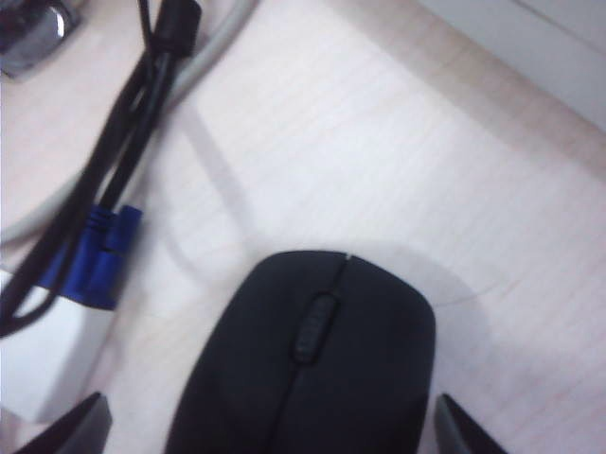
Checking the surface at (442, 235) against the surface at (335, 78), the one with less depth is the surface at (442, 235).
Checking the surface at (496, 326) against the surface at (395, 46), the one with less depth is the surface at (496, 326).
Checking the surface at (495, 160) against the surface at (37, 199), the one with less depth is the surface at (495, 160).
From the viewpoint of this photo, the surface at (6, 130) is 20 cm away.
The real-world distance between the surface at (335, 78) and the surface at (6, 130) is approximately 16 cm.
